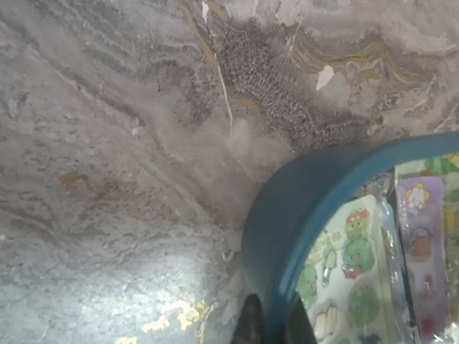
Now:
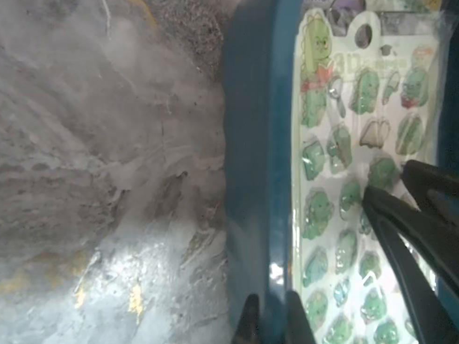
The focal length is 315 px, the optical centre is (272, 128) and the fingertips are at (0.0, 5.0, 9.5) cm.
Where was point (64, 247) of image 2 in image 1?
[192, 297]
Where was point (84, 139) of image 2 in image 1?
[210, 212]
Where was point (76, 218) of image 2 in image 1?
[202, 274]
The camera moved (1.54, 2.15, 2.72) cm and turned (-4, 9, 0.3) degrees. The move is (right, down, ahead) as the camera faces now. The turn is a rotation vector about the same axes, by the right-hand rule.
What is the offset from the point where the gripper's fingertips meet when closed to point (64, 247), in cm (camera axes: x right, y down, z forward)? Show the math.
Match in image 1: (192, 297)
Lens distortion: small
Corrected for the turn = (192, 297) rotated by (4, -9, -0.3) degrees = (141, 278)
Disparity in x = 141 - 64 = 77 px
Pixels from centre = 141 - 272 = -131 px
Depth = (focal length * move right - pixels from centre * move ahead) / disparity = (315 * 1.54 - (-131) * 2.72) / 77 = (485.1 - (-356.32)) / 77 = 841.42 / 77 = 10.9 cm
Right of the camera ≈ -7.2 cm
Down from the camera ≈ 3.9 cm
From the fingertips = (right, down, depth) - fingertips = (-7.2, 3.9, 10.9) - (0.0, 5.0, 9.5) = (-7.2, -1.1, 1.4) cm
Between the fingers? no
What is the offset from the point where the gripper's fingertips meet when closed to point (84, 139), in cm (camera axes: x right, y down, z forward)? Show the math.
Match in image 1: (210, 212)
Lens distortion: small
Corrected for the turn = (210, 212) rotated by (4, -9, -0.3) degrees = (158, 192)
Disparity in x = 158 - 84 = 74 px
Pixels from centre = 158 - 272 = -114 px
Depth = (focal length * move right - pixels from centre * move ahead) / disparity = (315 * 1.54 - (-114) * 2.72) / 74 = (485.1 - (-310.08)) / 74 = 795.18 / 74 = 10.7 cm
Right of the camera = (x - centre x) * depth / focal length = (84 - 272) * 10.7 / 315 = -6.4 cm
Down from the camera = (y - centre y) * depth / focal length = (139 - 128) * 10.7 / 315 = 0.4 cm
From the fingertips = (right, down, depth) - fingertips = (-6.4, 0.4, 10.7) - (0.0, 5.0, 9.5) = (-6.4, -4.6, 1.2) cm
Between the fingers? no
